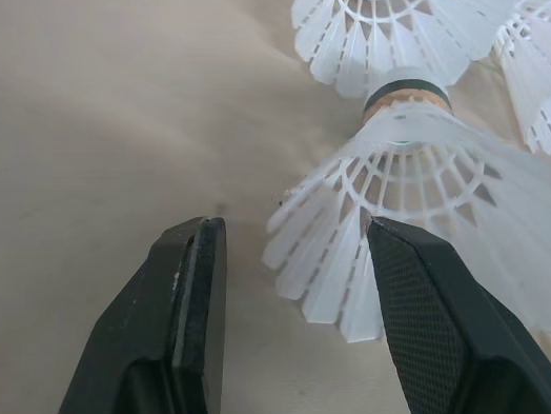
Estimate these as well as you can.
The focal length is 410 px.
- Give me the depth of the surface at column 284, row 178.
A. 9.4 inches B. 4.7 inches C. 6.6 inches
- B. 4.7 inches
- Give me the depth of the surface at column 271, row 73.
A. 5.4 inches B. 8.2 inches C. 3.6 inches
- A. 5.4 inches
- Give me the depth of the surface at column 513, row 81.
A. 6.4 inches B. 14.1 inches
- A. 6.4 inches
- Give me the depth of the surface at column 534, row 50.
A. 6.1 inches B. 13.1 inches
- A. 6.1 inches
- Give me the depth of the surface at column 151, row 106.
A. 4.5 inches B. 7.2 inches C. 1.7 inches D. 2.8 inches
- A. 4.5 inches
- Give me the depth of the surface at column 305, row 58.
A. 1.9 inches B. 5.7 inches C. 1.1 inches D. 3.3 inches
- B. 5.7 inches
